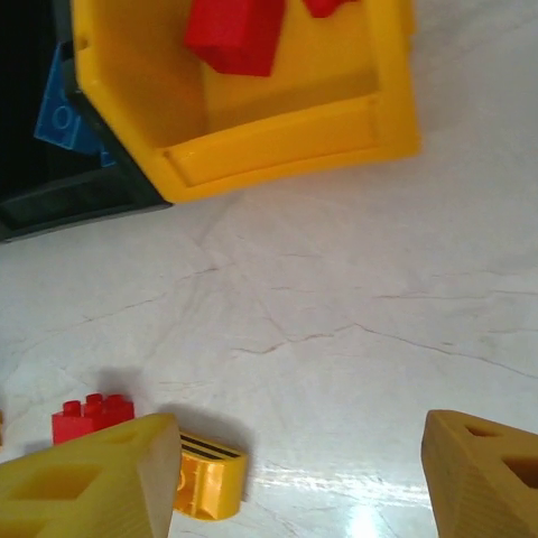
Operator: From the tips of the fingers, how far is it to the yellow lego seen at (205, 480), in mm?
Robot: roughly 150 mm
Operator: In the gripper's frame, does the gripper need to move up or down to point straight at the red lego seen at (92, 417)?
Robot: down
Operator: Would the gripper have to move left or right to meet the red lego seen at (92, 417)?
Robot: left
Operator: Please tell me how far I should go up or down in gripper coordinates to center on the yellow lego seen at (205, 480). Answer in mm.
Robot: down by 118 mm
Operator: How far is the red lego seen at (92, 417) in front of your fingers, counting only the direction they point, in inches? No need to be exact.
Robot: roughly 4 in
